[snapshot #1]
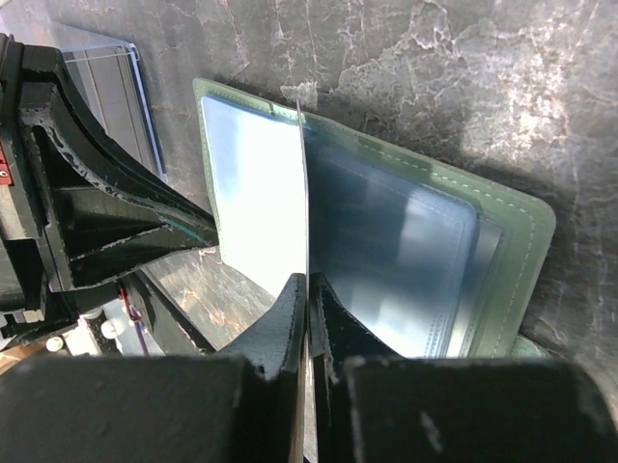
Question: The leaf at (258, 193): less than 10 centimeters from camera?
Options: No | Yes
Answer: No

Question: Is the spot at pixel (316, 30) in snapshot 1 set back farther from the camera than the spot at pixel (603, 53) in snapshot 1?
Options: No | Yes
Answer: Yes

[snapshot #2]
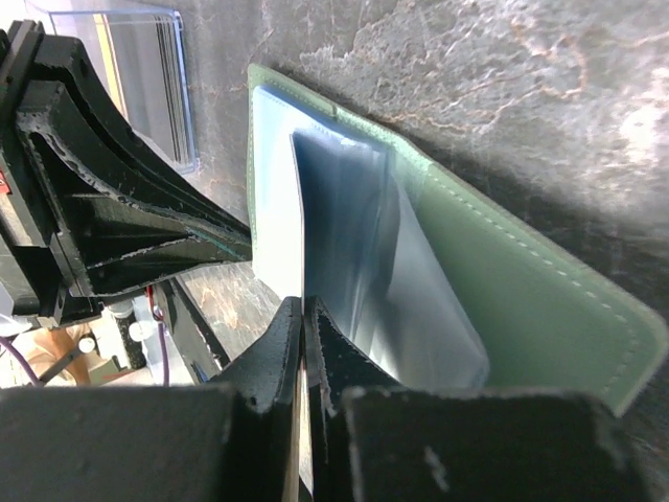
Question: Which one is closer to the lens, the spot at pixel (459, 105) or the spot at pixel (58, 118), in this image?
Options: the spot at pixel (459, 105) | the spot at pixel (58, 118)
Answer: the spot at pixel (459, 105)

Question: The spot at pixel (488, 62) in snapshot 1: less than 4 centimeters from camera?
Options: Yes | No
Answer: No

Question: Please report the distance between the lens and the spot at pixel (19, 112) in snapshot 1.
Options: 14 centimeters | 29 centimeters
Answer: 14 centimeters

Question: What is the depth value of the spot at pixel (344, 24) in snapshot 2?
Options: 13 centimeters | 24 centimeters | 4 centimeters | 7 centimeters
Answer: 13 centimeters

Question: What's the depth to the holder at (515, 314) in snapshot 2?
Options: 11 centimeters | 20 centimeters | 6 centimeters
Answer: 11 centimeters

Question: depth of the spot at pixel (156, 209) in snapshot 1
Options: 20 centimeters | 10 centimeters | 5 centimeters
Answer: 20 centimeters

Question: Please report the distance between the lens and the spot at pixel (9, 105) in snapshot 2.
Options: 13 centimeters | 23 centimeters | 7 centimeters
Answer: 13 centimeters

